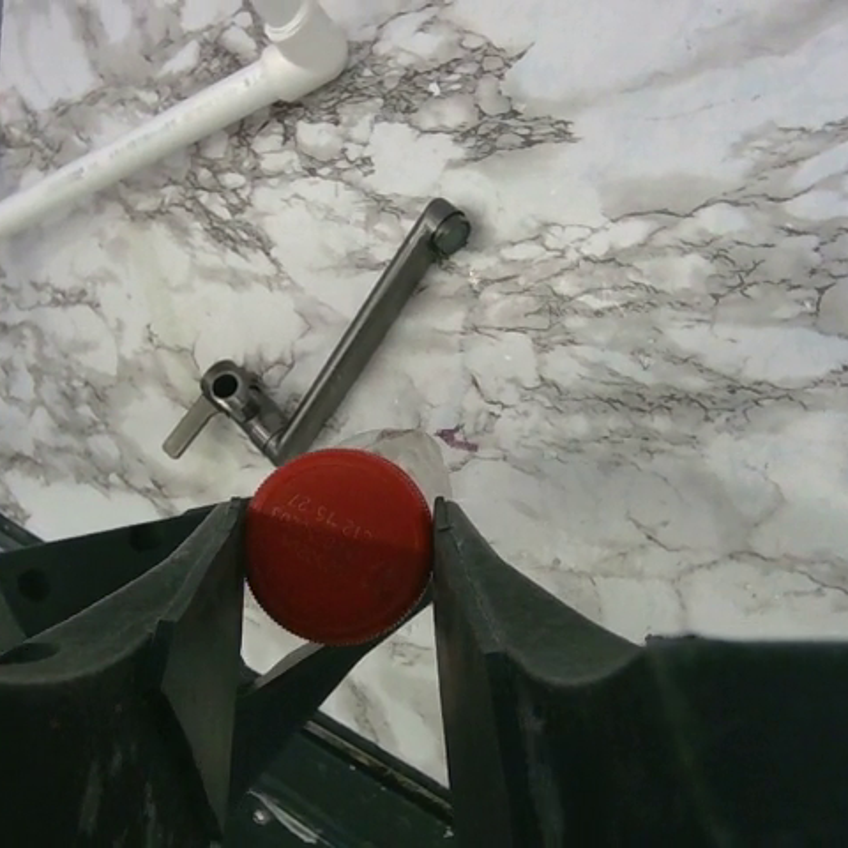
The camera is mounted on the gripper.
Would `dist(the white tube at (241, 92)) > dist(the red cap at (340, 522))` evaluate to true, with dist measured from the camera?
yes
Suppose a hand presses on the camera-view left side of the white tube at (241, 92) and shoves it sideways; will the white tube at (241, 92) go away from the gripper or toward the gripper?
toward the gripper
A rope from the camera is just long enough to reach the red cap at (340, 522). Would it reach the white tube at (241, 92) too?
no
If the picture loses rows of pixels from its top, does the red cap at (340, 522) outlast the white tube at (241, 92)?
yes
Gripper's leading side when heading for the white tube at (241, 92), camera view: left or right?
left
